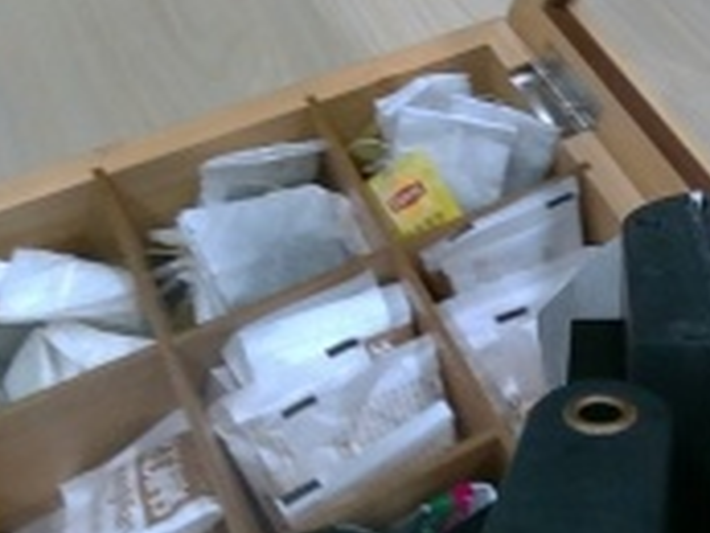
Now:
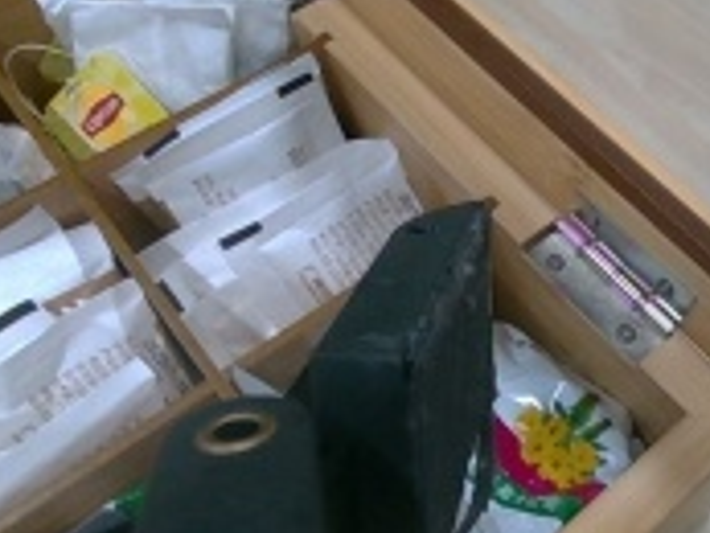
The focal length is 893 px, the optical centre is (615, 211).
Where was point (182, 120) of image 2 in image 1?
[476, 218]
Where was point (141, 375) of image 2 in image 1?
[443, 411]
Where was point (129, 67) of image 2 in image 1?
[433, 164]
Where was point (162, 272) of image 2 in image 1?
[441, 329]
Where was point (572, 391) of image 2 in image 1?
out of view
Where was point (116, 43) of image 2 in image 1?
[425, 143]
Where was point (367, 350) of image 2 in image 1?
on the gripper
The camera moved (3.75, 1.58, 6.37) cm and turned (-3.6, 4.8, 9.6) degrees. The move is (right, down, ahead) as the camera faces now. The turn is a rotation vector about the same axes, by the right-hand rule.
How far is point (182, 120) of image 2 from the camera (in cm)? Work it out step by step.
Same point in image 1: (476, 218)
Lens distortion: small
With the camera's turn undone = (476, 218) rotated by (3.6, -4.8, -9.6) degrees = (397, 192)
Disparity in x = 397 − 182 = 215 px
Pixels from centre = 397 − 615 = -218 px
Depth = (focal length × move right − pixels from centre × move ahead) ÷ disparity = (893 × 3.75 − (-218) × 6.37) ÷ 215 = (3348.75 − (-1388.66)) ÷ 215 = 4737.41 ÷ 215 = 22.0 cm
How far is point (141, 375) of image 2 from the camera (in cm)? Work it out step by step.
Same point in image 1: (443, 411)
Lens distortion: small
With the camera's turn undone = (443, 411) rotated by (3.6, -4.8, -9.6) degrees = (399, 388)
Disparity in x = 399 − 141 = 258 px
Pixels from centre = 399 − 615 = -216 px
Depth = (focal length × move right − pixels from centre × move ahead) ÷ disparity = (893 × 3.75 − (-216) × 6.37) ÷ 258 = (3348.75 − (-1375.92)) ÷ 258 = 4724.67 ÷ 258 = 18.3 cm
